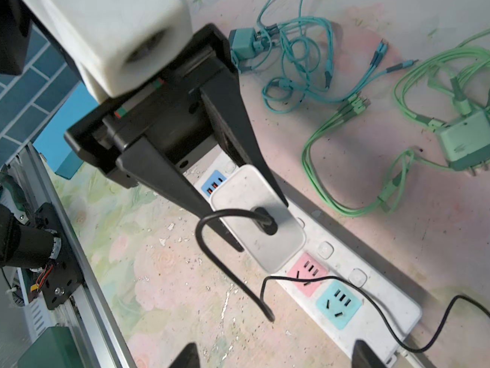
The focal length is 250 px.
the move, not forward, that aims the claw at the white plug at (278, 251)?

Right: 0.6 cm, then up: 0.6 cm.

Before grasping the power strip at (371, 313), should you move the gripper right?

Yes.

What is the forward (approach-axis) distance from the jaw tips to the power strip at (371, 313)?

~11.4 cm.

